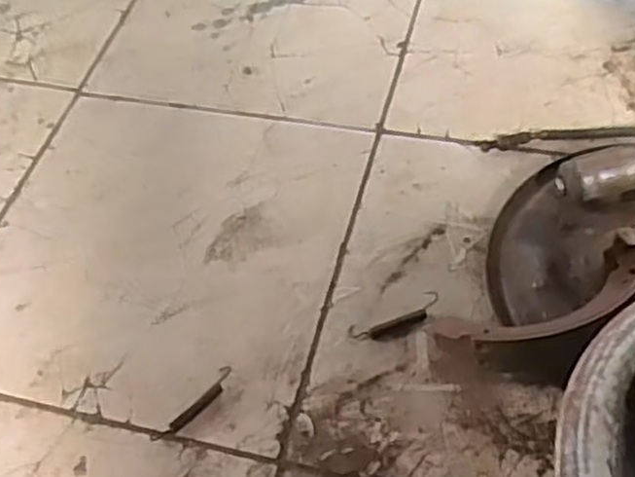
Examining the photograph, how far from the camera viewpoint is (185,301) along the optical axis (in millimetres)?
766

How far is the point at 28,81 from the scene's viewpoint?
0.958 m

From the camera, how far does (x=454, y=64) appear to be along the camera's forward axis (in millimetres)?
916

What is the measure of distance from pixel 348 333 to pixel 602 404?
0.393 m

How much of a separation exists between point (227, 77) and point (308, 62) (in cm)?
10.5

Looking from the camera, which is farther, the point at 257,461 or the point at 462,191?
the point at 462,191

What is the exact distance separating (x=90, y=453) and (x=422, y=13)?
2.174 ft

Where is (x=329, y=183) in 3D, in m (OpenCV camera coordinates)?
(0.013, -0.062, 0.836)

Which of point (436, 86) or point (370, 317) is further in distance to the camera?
point (436, 86)

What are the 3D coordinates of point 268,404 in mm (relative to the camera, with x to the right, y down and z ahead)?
(-46, 156, 701)

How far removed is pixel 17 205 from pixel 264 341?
34.9 cm

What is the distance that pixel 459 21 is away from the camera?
95.3 centimetres

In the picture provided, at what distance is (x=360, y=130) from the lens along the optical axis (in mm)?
868

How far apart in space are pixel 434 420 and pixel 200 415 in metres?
0.218

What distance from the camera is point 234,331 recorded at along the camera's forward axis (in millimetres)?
740

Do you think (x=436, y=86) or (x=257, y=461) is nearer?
(x=257, y=461)

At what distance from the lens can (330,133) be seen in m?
0.870

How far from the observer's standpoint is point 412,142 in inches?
33.55

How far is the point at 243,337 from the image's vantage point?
2.412ft

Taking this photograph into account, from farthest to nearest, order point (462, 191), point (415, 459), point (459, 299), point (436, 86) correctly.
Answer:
point (436, 86), point (462, 191), point (459, 299), point (415, 459)

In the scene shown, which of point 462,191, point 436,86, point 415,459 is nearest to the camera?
point 415,459

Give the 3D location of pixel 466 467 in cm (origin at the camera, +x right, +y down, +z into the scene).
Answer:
(13.1, 20.2, 65.3)

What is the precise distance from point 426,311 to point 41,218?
0.448 m
